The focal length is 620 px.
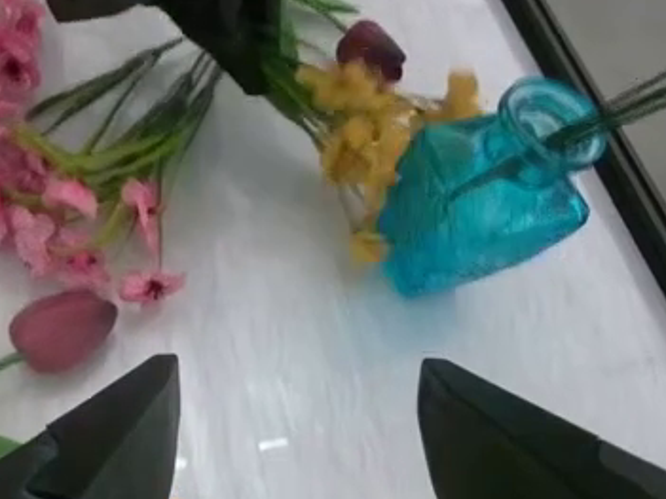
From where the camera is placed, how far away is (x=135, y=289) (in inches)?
10.84

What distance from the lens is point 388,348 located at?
0.33 m

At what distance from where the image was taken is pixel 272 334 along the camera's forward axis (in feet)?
1.03

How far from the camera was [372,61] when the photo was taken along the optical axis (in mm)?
404

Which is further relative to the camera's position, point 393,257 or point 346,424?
point 393,257

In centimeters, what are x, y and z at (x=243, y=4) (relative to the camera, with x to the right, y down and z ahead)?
(-4.5, -12.2, 30.6)

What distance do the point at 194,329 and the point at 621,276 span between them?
0.27 m

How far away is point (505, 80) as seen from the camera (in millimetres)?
473

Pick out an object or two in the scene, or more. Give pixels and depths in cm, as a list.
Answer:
- blossoms (367,118): 31.6 cm

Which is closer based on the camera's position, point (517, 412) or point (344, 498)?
point (517, 412)

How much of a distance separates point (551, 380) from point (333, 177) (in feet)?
0.54

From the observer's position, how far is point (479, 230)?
0.28 meters

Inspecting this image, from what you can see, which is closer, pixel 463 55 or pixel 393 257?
pixel 393 257

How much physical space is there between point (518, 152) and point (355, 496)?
0.17 meters

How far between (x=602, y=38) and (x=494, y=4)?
188.7 cm

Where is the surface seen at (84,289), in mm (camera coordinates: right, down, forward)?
(-117, 19, 273)

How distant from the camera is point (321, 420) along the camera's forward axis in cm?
29.8

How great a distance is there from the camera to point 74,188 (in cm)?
26.7
